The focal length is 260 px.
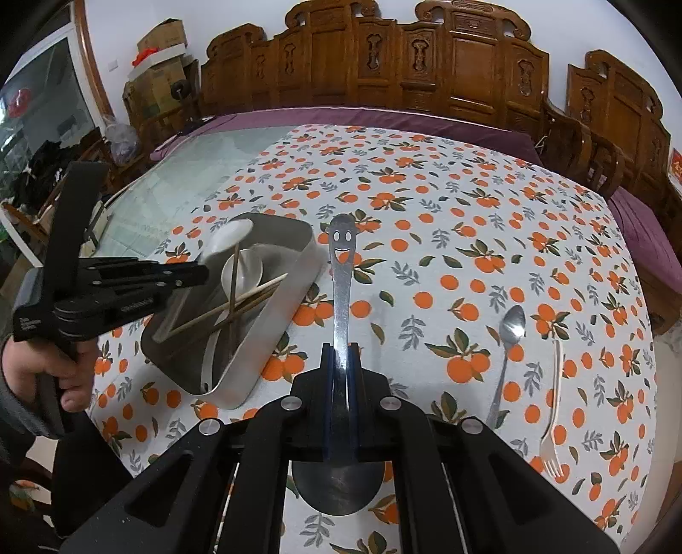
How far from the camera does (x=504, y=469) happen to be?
0.046 m

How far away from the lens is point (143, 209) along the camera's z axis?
1.667 ft

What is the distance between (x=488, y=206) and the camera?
0.352 m

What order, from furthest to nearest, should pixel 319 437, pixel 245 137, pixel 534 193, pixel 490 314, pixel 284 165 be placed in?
pixel 245 137
pixel 284 165
pixel 534 193
pixel 490 314
pixel 319 437

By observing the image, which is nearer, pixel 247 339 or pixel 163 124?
pixel 247 339

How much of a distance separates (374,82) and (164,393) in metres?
1.365

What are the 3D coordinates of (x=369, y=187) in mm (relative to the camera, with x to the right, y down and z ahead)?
(48, -161, 401)

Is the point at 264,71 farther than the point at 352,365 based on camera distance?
Yes

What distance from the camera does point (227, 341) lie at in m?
0.257

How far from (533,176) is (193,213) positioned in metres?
0.694

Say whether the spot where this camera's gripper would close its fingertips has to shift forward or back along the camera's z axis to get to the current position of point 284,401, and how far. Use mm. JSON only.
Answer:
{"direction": "back", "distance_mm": 50}

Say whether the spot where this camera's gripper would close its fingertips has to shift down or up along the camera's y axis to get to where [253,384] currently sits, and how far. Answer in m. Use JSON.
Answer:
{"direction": "down", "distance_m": 0.055}

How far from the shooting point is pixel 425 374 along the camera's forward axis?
0.728 feet

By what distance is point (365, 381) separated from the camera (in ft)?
0.310

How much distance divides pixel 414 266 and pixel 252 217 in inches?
8.09

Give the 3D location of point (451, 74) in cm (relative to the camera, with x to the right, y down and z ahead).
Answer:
(48.9, -93.5, 78.6)

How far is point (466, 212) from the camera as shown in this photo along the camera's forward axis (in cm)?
34.7

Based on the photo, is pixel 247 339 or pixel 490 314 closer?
pixel 247 339

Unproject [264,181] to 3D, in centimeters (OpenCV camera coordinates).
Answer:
(-14.3, -20.2, 45.7)

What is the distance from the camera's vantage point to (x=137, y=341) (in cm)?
27.2

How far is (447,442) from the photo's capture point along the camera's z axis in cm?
6.6

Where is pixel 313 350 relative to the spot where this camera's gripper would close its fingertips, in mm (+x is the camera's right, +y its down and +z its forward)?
(-26, 24, 120)

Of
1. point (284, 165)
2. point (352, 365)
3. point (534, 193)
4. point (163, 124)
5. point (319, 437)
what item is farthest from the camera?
point (163, 124)

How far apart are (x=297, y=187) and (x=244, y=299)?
0.796ft

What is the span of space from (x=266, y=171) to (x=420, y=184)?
0.992 ft

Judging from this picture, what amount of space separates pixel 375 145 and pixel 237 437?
0.569 m

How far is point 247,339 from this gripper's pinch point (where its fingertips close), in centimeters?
10.7
